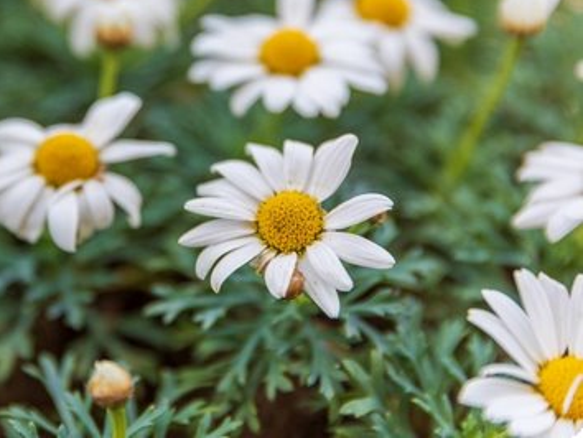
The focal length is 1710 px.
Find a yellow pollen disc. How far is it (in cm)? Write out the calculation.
Pixel: (290, 221)
Endpoints: (256, 226), (323, 216)
Apparent span = √((323 - 256)² + (226 - 216)²) = 68 px
Actual span ≈ 1.3 cm
Depth = focal length × actual span / apparent span = 1710 × 1.3 / 68 = 32.7 cm
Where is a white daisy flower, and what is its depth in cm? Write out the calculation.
Pixel: (287, 221)
Endpoints: (185, 208), (391, 208)
Apparent span = 391 - 185 = 206 px
Actual span ≈ 3.8 cm
Depth = focal length × actual span / apparent span = 1710 × 3.8 / 206 = 31.5 cm
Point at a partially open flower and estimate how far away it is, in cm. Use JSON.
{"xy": [529, 5], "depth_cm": 35.5}
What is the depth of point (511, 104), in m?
0.43
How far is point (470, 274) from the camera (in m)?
0.38
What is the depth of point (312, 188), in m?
0.32
